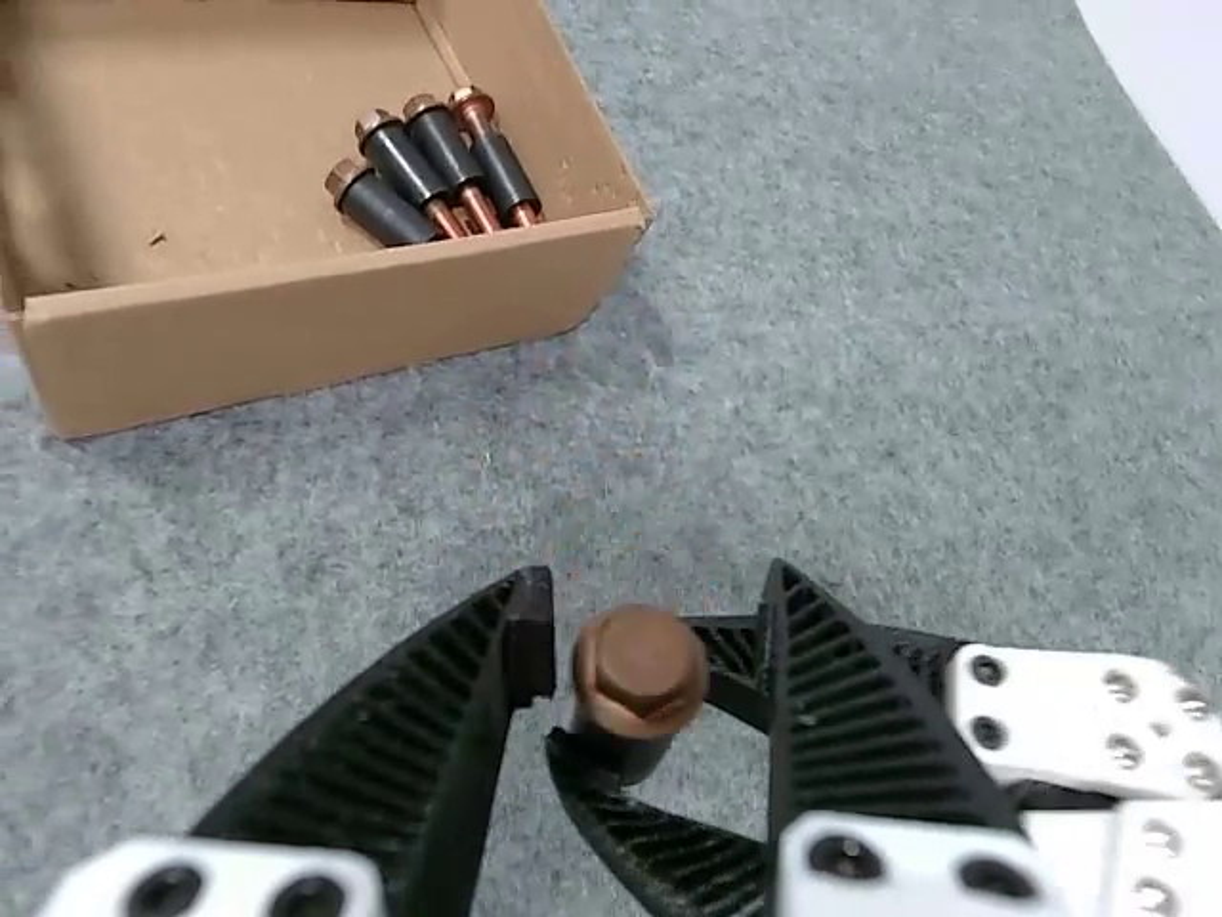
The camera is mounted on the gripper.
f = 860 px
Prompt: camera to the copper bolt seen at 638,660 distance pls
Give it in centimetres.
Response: approximately 13.1 centimetres

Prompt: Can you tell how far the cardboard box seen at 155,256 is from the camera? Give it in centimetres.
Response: approximately 31.4 centimetres

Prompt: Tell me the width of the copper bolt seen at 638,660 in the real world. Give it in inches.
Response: approximately 0.8 inches

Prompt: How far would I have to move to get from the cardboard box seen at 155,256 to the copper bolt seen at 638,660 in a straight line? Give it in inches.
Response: approximately 10.4 inches

